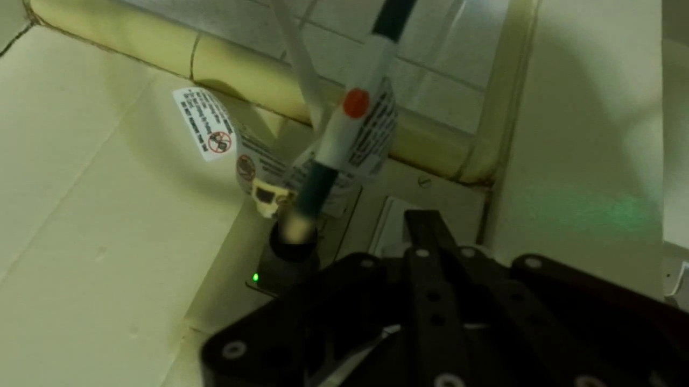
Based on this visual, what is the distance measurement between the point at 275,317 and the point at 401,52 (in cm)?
17.1

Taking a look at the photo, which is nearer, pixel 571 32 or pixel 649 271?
pixel 649 271

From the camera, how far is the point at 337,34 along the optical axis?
8.62 inches

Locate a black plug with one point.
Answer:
(287, 260)

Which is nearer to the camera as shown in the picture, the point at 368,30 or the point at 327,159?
the point at 327,159

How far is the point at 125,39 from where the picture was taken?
0.209m

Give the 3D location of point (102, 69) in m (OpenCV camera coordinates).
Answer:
(-0.129, -0.066, 0.208)

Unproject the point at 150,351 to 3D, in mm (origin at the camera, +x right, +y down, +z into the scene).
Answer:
(-80, 63, 160)

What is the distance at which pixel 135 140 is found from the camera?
195 mm

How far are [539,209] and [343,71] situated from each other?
12.4 cm

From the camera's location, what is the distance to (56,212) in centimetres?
17.6

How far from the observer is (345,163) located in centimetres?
11.5

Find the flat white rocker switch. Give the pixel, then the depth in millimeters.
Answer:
[391, 227], 190 millimeters

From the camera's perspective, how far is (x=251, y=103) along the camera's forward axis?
0.216m

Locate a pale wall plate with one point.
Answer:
(444, 202)

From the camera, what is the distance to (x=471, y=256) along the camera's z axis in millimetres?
127

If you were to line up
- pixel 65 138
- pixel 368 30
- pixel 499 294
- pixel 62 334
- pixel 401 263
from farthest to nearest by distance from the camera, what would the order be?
pixel 368 30
pixel 65 138
pixel 62 334
pixel 401 263
pixel 499 294

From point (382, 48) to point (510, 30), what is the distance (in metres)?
0.169

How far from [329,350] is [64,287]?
4.98 inches

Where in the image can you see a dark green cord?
(315, 189)

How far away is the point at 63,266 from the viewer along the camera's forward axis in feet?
0.549
